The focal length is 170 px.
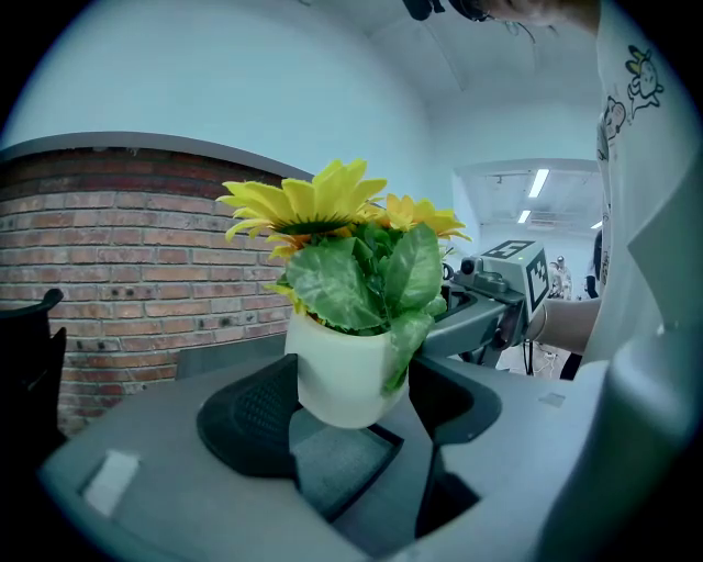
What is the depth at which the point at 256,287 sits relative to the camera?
23.13 inches

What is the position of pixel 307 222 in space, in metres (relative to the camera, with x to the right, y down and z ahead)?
(-0.022, -0.026, 0.075)

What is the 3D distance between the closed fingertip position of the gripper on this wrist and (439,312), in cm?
6.2

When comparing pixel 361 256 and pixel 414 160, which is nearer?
pixel 361 256

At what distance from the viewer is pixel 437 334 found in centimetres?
9.6

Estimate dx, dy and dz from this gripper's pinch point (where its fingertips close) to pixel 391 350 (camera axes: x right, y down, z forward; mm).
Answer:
(10, -17, -34)

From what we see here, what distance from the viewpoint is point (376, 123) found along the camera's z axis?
0.77 m

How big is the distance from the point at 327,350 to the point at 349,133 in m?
0.93

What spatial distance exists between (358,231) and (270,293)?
0.65m

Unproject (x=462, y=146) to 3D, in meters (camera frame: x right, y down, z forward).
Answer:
(1.032, -1.231, 1.159)

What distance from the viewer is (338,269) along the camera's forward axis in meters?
0.08

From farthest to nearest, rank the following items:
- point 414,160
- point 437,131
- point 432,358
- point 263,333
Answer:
point 437,131, point 414,160, point 263,333, point 432,358

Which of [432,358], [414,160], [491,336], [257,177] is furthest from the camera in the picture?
[414,160]

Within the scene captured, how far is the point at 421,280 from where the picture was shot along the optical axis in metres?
0.08

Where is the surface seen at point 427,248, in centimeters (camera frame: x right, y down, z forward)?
(3.9, -1.5, 8.3)

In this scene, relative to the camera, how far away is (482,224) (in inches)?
164.58

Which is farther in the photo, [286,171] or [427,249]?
[286,171]

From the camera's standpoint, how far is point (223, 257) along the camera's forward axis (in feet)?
1.61

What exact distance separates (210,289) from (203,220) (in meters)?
0.24

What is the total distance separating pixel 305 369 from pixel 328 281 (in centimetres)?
5.1

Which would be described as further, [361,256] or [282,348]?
[282,348]

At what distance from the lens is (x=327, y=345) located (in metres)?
0.08

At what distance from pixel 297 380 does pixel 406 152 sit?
1.43 meters

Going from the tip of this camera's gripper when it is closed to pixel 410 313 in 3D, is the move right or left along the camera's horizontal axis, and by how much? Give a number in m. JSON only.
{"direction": "right", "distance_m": 0.021}

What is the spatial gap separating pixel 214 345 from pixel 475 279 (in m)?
0.76

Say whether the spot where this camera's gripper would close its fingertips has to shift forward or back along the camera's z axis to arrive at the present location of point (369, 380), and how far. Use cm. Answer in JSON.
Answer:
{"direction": "back", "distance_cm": 3.3}

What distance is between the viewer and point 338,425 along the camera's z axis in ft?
0.28
